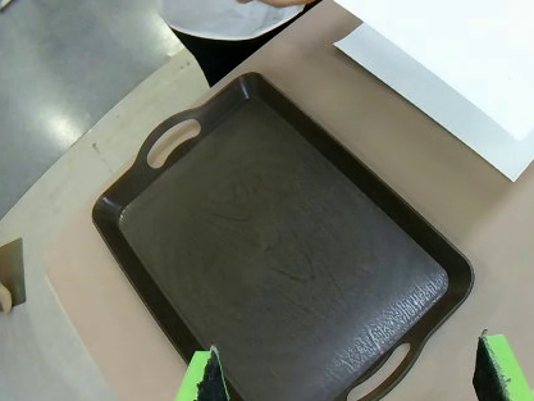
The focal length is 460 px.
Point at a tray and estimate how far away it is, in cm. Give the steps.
Pixel: (265, 247)
Opposite edges: (181, 351), (365, 166)
Size in pixels = √((365 − 181)² + (351 − 166)²) = 261 px
Real size ≈ 29.0 cm
Depth = focal length × real size / size in pixels = 460 × 29.0 / 261 = 51.1 cm
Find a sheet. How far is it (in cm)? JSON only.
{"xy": [498, 13], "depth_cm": 38.2}
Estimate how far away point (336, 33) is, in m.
0.622
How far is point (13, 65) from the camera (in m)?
2.035
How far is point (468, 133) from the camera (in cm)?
54.0
